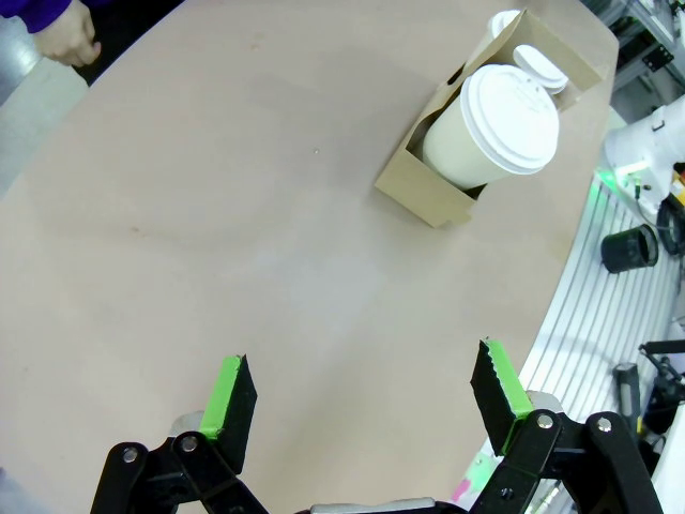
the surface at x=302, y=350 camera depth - 0.366 m.
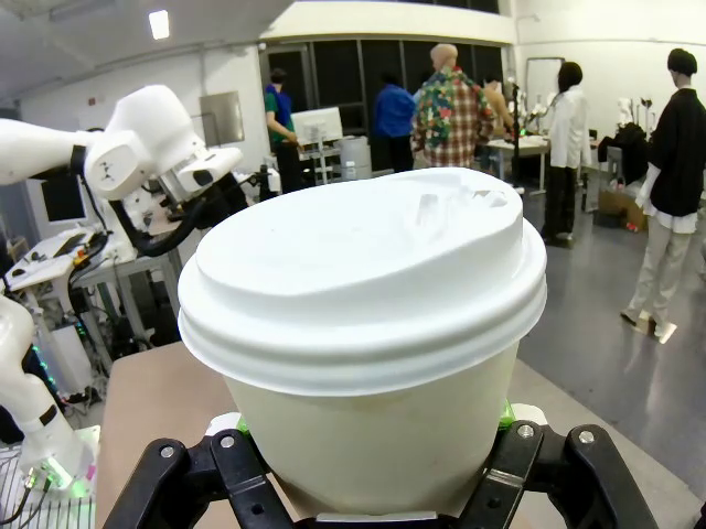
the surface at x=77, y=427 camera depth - 1.824 m.
